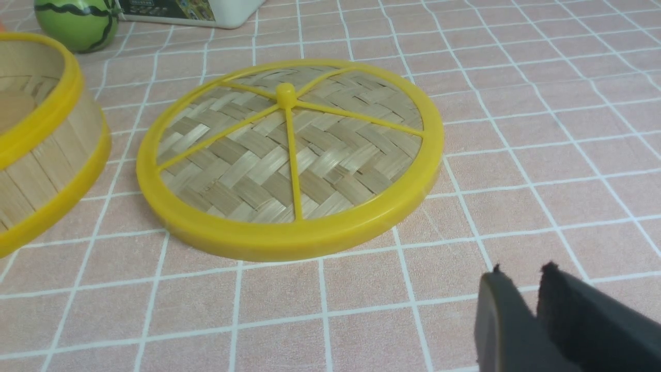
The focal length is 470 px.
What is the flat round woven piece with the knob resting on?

The tiled surface

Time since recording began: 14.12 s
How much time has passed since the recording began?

14.12 s

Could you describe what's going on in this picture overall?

A round woven lid with a yellow rim, yellow spokes and a small knob rests on a pale pinkish tiled surface. Part of a matching round container shows at the left, with a green striped object and a white container behind. Dark gripper fingers poke in at the lower right.

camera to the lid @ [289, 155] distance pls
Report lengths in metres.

0.324 meters

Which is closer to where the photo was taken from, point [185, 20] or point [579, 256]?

point [579, 256]

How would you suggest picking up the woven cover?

Grip the small yellow knob at its centre and lift it straight up gently.

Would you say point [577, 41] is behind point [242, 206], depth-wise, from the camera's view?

yes

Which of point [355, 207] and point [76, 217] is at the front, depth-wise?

point [355, 207]

